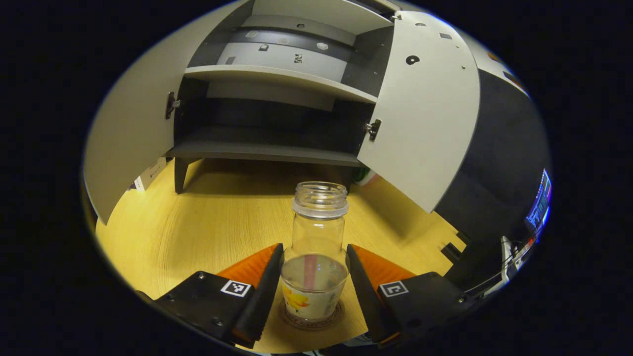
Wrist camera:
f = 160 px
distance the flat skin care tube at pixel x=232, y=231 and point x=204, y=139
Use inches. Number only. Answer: not found
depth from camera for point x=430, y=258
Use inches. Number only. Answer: 9.6
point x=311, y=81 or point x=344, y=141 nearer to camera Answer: point x=311, y=81
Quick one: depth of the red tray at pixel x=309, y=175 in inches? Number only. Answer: not in view
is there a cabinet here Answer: yes
